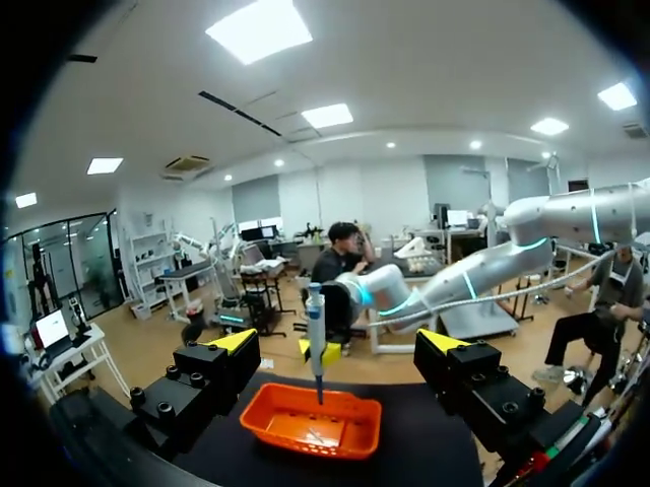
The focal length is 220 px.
Looking through the camera, the point at [163, 296] is about 3.3 meters away.
From the viewpoint of this photo, the point at [333, 414] is 0.4 meters away.
Of the point at [365, 288] and the point at [205, 168], the camera is closer to the point at [365, 288].
Straight-line distance, the point at [365, 288] to the point at [500, 163]: 6.0 meters.
From where the picture was taken, the point at [187, 298] is about 2.4 meters away.
The camera is separated from the point at [500, 163] by 4.1 meters.
Along the camera's viewing axis, the point at [250, 123] is 2.3 meters out.
